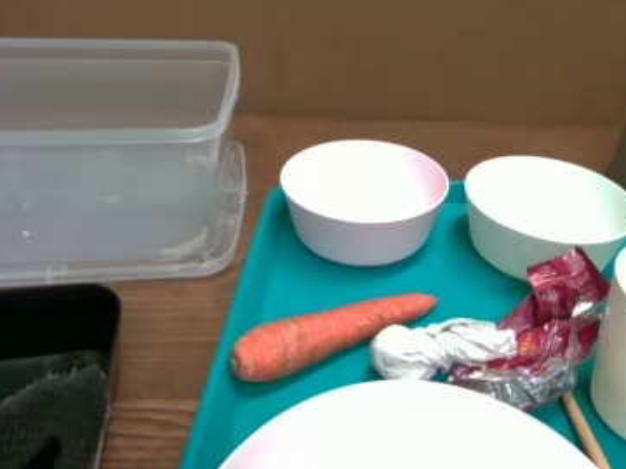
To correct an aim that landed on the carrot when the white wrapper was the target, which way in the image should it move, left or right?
Right
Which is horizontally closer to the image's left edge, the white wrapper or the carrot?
The carrot
